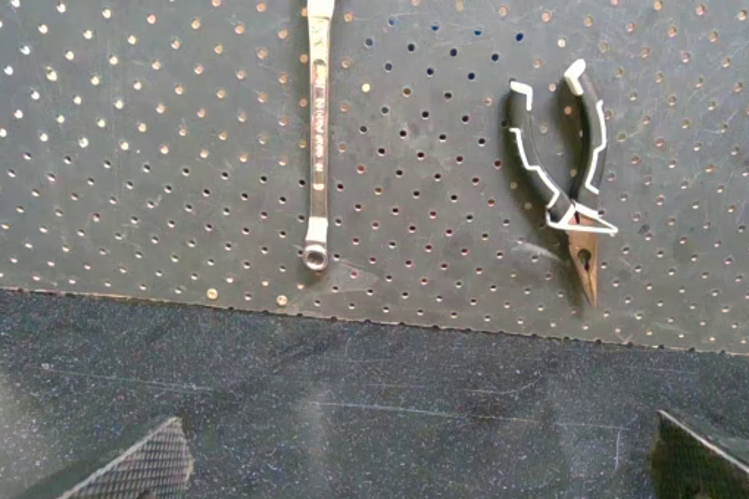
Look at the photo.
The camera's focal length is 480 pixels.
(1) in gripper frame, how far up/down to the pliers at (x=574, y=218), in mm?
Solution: down 37
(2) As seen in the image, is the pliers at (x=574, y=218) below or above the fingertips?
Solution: above
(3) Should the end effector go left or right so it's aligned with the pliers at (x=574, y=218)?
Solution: right
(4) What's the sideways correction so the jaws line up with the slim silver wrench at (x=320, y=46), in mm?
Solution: left 64
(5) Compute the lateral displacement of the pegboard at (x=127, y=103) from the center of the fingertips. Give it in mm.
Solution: left 190
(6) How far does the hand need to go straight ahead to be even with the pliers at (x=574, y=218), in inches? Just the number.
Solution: 9.0
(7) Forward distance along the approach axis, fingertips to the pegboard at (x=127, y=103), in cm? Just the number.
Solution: 22.9
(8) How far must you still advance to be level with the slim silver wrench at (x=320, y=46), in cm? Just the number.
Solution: 22.7
